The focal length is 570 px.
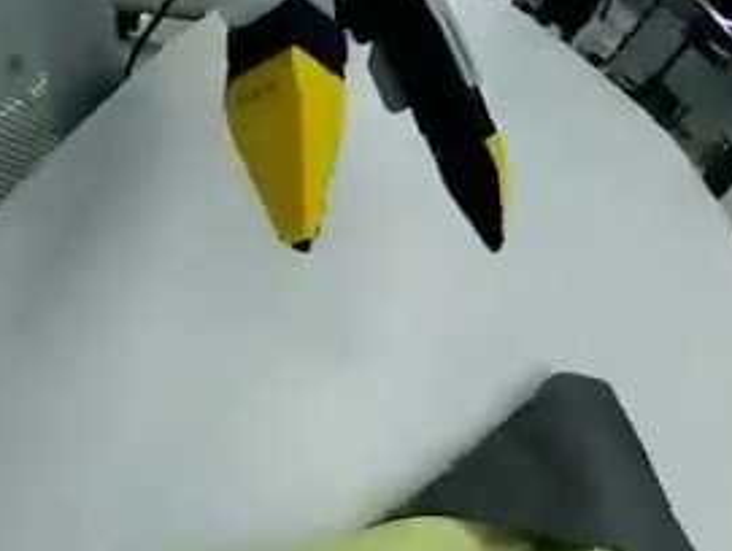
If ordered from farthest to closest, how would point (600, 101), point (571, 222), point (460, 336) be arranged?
1. point (600, 101)
2. point (571, 222)
3. point (460, 336)

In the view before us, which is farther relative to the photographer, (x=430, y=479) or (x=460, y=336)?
(x=460, y=336)

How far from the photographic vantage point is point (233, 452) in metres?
0.164

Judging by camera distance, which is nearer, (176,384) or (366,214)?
(176,384)

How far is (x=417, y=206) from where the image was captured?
32.3cm

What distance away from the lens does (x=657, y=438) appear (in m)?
0.328

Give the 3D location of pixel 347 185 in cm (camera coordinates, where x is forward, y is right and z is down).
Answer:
(29.8, -0.9, -4.8)

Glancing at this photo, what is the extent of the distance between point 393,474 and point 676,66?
20.813ft

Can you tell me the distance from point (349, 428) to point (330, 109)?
110mm

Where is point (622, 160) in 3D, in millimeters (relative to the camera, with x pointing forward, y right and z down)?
(781, 387, -181)

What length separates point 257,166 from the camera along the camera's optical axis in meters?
0.137

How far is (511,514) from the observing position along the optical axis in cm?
17.3

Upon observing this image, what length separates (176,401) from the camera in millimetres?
165

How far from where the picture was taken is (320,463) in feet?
0.586

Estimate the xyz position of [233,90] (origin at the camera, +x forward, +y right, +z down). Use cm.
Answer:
(14.0, -3.2, -4.9)

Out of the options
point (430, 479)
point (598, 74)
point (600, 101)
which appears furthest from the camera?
point (598, 74)

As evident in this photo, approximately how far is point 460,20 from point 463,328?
0.684 meters

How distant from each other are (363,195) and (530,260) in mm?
128

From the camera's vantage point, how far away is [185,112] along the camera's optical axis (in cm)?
27.1

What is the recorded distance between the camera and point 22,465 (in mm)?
125

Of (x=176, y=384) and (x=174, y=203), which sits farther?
(x=174, y=203)

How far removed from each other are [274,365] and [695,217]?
0.991 meters

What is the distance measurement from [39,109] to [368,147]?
7.43 inches
